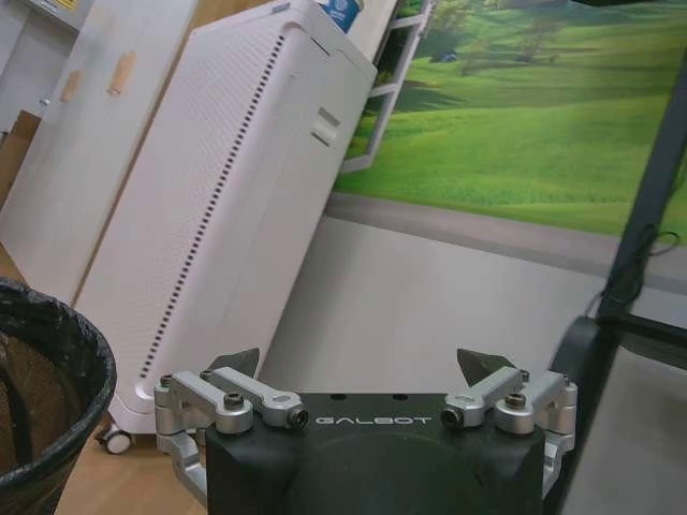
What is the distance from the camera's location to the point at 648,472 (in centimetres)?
68.3

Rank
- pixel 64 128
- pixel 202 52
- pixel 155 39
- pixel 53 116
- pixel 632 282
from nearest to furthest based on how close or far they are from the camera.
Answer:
pixel 632 282, pixel 202 52, pixel 155 39, pixel 64 128, pixel 53 116

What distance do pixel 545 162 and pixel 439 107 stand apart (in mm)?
371

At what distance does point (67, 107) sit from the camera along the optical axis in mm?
1993

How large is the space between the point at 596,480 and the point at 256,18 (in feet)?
3.909

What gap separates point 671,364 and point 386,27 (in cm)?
122.8

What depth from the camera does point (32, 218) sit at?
180.2cm

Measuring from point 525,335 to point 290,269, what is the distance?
1.820 feet

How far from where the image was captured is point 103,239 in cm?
123.3

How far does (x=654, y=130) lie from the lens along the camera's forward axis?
0.817m

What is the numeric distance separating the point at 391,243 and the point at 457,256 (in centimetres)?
20.6

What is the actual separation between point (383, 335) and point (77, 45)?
238.8 cm

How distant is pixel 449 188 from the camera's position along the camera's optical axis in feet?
3.573

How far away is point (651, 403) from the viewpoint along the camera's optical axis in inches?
27.77

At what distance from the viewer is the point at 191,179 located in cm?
97.1

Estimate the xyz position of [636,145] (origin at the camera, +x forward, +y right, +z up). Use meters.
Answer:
(0.832, 0.596, 0.228)

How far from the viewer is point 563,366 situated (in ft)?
1.911

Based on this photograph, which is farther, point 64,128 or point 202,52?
point 64,128

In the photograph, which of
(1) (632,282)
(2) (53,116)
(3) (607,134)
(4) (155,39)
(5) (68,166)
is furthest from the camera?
(2) (53,116)

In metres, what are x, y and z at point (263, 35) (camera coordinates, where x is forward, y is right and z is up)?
(0.952, -0.169, 0.510)

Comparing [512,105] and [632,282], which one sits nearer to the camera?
[632,282]

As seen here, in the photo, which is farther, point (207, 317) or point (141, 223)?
point (141, 223)

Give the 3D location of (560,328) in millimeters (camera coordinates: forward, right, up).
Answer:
(823, 440, -137)
